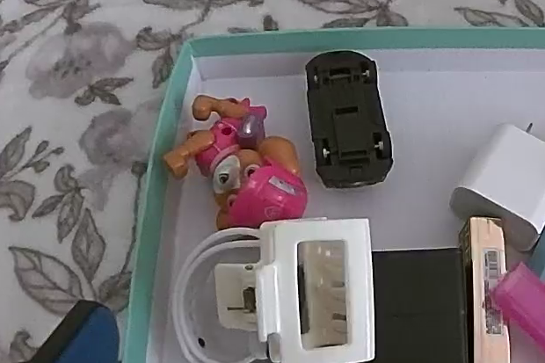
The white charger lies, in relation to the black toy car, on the right side of it in the image.
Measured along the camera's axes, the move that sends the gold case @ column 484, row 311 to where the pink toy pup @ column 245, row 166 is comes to 0.096 m to the left, 0.056 m up and 0.026 m forward.
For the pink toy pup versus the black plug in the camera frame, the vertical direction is up.
